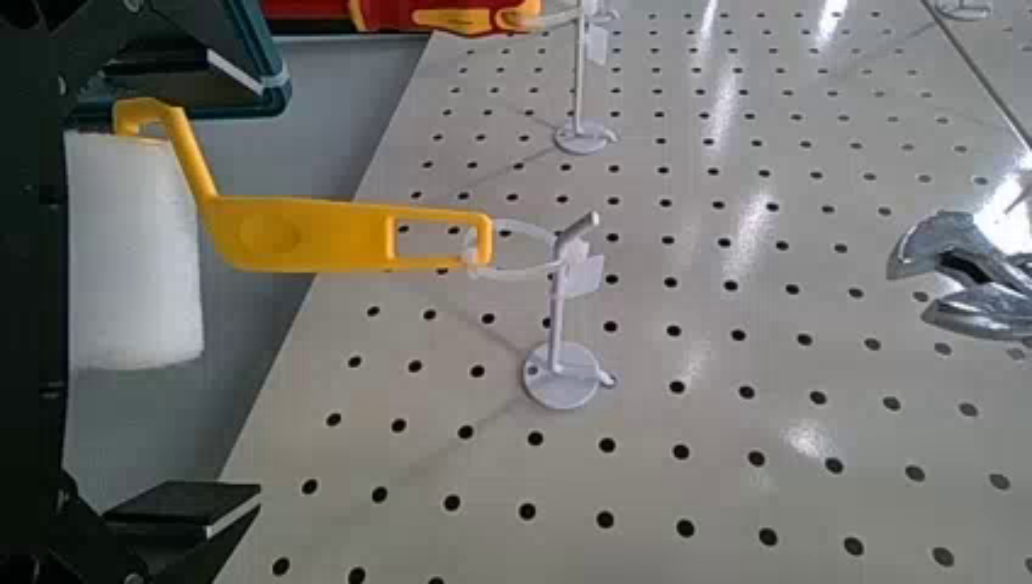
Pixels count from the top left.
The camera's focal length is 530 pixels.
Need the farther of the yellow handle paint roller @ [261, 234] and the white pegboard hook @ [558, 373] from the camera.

white pegboard hook

